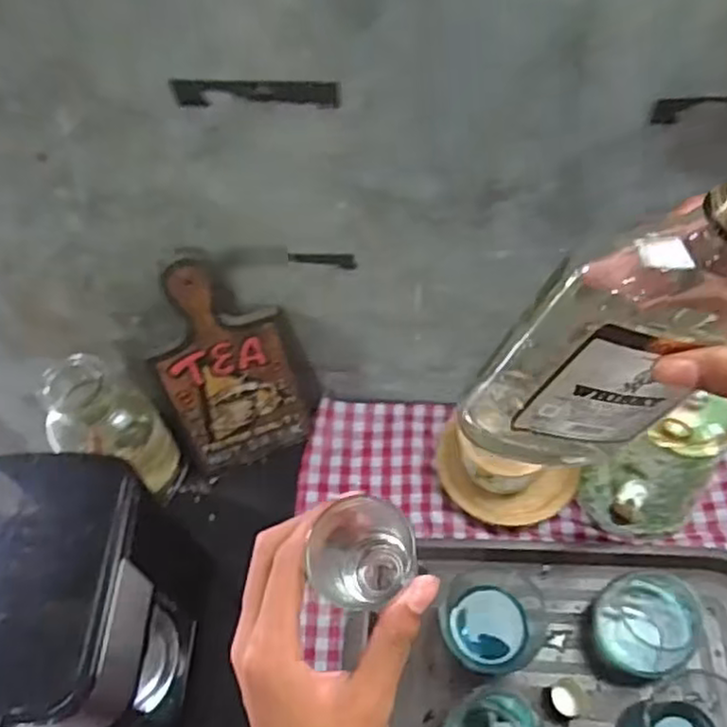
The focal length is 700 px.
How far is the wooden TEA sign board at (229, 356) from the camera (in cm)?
73.8
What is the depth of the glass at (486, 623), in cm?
66.7
